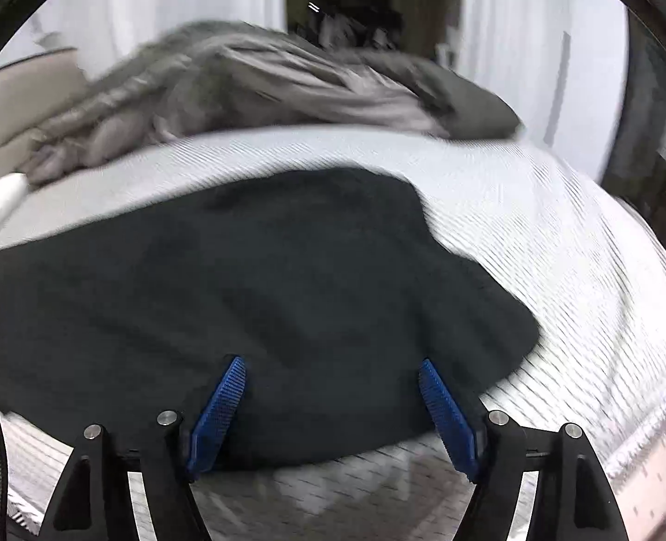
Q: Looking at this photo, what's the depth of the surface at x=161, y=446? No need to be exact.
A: about 5 centimetres
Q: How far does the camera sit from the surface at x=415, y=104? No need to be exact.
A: about 55 centimetres
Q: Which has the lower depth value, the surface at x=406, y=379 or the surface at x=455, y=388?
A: the surface at x=455, y=388
